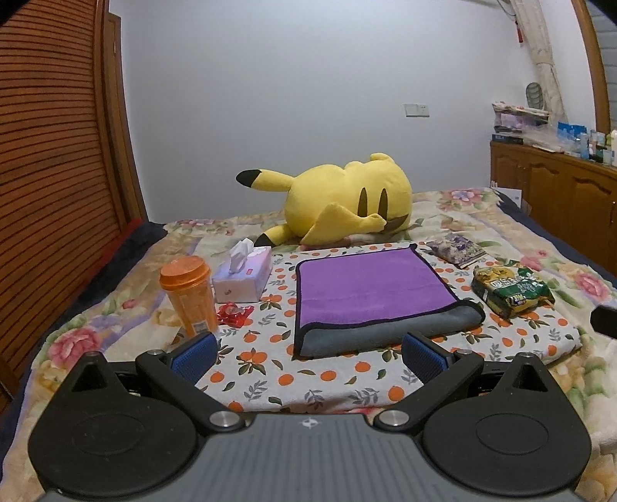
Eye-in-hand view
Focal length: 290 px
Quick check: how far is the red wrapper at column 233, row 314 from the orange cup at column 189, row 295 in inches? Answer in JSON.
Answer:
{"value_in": 4.7}
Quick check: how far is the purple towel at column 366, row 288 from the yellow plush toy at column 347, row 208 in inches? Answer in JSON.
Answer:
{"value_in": 10.5}
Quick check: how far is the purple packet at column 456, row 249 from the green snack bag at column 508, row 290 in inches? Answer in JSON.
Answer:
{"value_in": 8.4}
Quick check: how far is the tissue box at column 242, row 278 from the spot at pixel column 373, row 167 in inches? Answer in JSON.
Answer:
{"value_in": 20.9}
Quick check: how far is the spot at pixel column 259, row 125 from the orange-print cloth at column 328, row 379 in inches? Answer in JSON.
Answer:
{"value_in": 68.4}
